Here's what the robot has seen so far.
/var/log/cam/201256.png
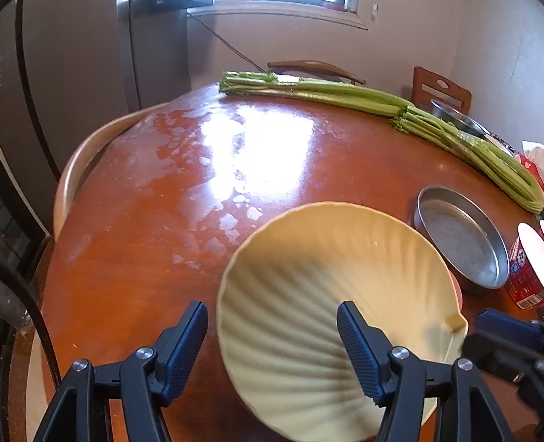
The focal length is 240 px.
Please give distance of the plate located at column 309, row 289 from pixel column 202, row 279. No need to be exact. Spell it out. three inches
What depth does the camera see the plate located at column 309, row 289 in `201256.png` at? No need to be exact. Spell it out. five inches
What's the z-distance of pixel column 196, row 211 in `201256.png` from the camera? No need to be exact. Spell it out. eight inches
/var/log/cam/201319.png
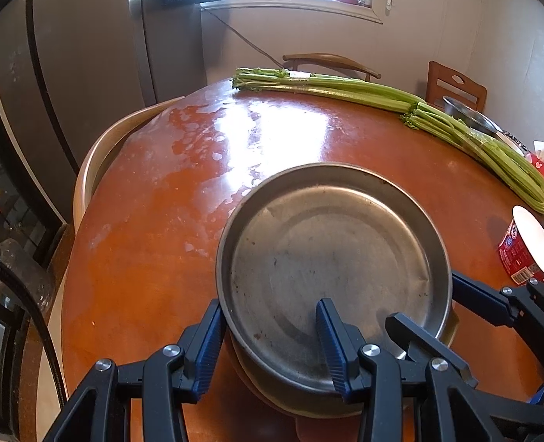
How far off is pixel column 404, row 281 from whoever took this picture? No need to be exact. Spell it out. five inches
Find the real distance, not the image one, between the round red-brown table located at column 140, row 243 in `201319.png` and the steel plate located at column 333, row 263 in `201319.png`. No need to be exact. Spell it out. six inches
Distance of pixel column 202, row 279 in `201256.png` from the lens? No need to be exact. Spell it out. six inches
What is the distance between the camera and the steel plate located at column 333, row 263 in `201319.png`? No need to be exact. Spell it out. six inches
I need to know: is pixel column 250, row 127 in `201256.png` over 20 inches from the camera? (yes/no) no
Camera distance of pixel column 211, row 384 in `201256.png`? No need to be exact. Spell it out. four inches
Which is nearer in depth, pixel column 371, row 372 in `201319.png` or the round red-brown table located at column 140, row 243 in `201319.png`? pixel column 371, row 372 in `201319.png`
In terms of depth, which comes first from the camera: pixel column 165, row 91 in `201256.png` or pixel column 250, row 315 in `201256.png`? pixel column 250, row 315 in `201256.png`
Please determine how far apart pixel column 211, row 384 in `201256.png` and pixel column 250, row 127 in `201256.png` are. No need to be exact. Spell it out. twelve inches
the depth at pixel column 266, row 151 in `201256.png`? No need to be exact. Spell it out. eleven inches
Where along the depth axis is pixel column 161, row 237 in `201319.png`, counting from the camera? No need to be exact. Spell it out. eight inches
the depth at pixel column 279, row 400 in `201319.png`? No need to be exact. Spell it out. four inches
